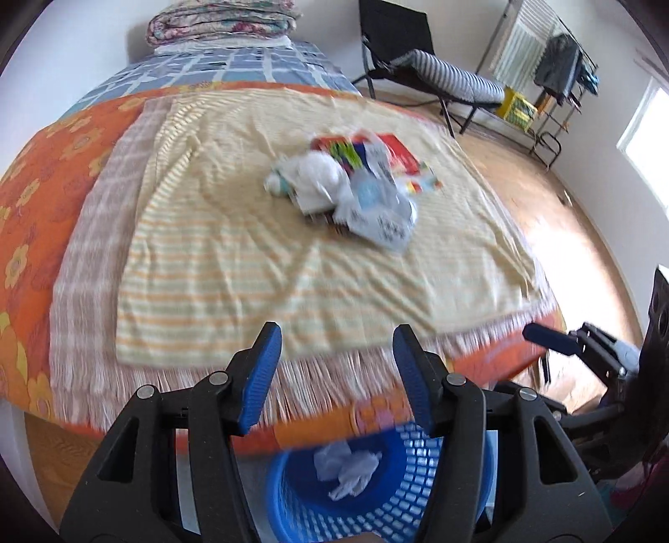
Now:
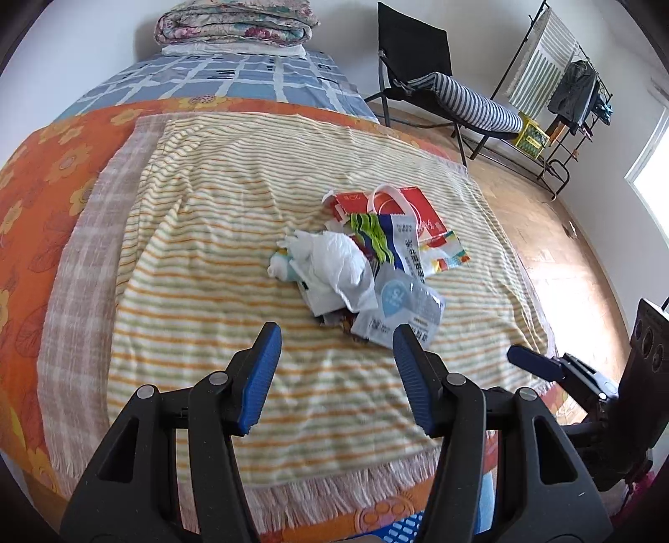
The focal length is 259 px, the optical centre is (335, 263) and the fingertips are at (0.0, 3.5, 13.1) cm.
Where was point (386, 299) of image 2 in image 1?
[361, 196]
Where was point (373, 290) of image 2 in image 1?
[349, 186]
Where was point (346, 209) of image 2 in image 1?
[327, 145]
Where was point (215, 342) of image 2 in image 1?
[220, 237]
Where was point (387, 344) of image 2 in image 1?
[367, 237]
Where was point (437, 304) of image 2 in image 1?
[408, 203]
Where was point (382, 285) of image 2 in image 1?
[356, 183]
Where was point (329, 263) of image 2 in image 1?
[312, 167]
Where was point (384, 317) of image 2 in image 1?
[361, 208]
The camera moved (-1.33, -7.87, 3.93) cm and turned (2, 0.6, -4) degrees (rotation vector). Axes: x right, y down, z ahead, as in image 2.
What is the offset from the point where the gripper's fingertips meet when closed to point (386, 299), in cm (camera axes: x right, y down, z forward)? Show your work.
In image 1: (361, 196)
Lens distortion: small
With the camera's turn undone = (361, 196) rotated by (-2, -0.6, 4) degrees = (362, 207)
Disparity in y = 207 - 299 = -92 px
Pixels from centre = 207 - 263 = -56 px
Depth = (focal length · move down - pixels from centre · move ahead) / disparity = (259 · (-7.87) - (-56) · 3.93) / (-92) = (-2038.33 - (-220.08)) / (-92) = -1818.25 / (-92) = 19.8 cm
Right of the camera = (x - centre x) · depth / focal length = (386 - 335) · 19.8 / 259 = 3.9 cm
Down from the camera = (y - centre y) · depth / focal length = (299 - 263) · 19.8 / 259 = 2.8 cm
Offset = (right, down, depth) - fingertips = (3.9, 2.8, 19.8) - (0.0, 3.5, 13.1) = (3.9, -0.7, 6.7) cm
Between the fingers? no
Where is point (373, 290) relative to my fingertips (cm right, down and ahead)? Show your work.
In image 1: (349, 186)
Lens distortion: small
With the camera's turn undone = (349, 186) rotated by (-2, -0.6, 4) degrees = (351, 197)
Disparity in y = 197 - 290 = -93 px
Pixels from centre = 197 - 263 = -66 px
Depth = (focal length · move down - pixels from centre · move ahead) / disparity = (259 · (-7.87) - (-66) · 3.93) / (-93) = (-2038.33 - (-259.38)) / (-93) = -1778.95 / (-93) = 19.1 cm
Right of the camera = (x - centre x) · depth / focal length = (373 - 335) · 19.1 / 259 = 2.8 cm
Down from the camera = (y - centre y) · depth / focal length = (290 - 263) · 19.1 / 259 = 2.0 cm
Offset = (right, down, depth) - fingertips = (2.8, 2.0, 19.1) - (0.0, 3.5, 13.1) = (2.8, -1.5, 6.0) cm
Between the fingers? no
